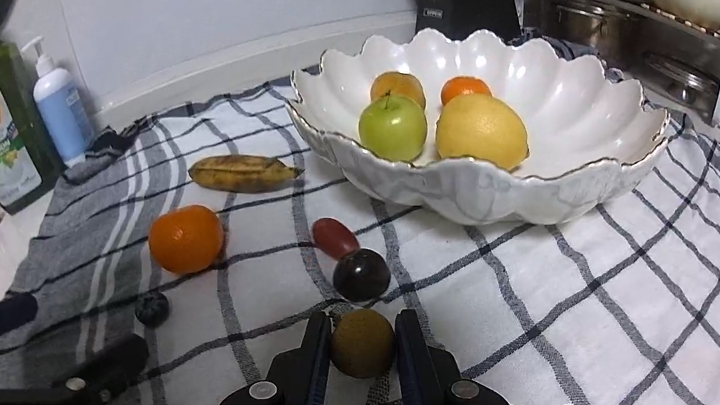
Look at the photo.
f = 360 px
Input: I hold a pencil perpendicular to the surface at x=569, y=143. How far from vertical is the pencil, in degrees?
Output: 19 degrees
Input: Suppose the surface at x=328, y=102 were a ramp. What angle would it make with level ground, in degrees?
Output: 58 degrees
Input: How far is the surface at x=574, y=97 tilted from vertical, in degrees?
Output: 38 degrees
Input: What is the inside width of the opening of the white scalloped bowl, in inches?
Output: 11 inches
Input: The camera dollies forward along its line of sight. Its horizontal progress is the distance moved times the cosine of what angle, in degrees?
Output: 38 degrees
